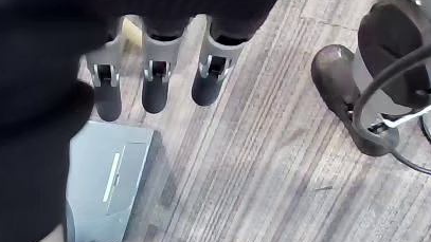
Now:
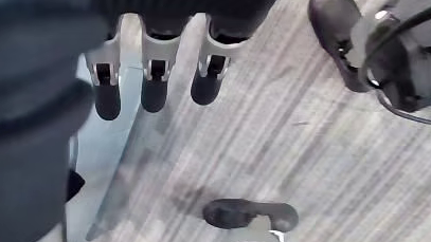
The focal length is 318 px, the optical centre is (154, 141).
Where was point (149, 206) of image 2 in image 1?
out of view
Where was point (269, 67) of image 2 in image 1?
[278, 131]
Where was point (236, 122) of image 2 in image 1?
[250, 190]
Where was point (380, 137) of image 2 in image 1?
[417, 199]
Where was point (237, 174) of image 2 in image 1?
out of view
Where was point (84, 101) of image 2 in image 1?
on the gripper
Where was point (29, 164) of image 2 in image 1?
on the gripper
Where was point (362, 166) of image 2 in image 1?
[403, 232]
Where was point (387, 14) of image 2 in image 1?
moved
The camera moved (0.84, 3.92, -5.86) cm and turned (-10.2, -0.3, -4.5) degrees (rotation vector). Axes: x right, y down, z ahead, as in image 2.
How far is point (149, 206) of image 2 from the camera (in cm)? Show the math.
Match in image 1: out of view, so can't triangulate
Depth ≈ 79.1 cm
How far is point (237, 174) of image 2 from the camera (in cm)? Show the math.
Match in image 1: out of view, so can't triangulate
Depth ≈ 68.0 cm
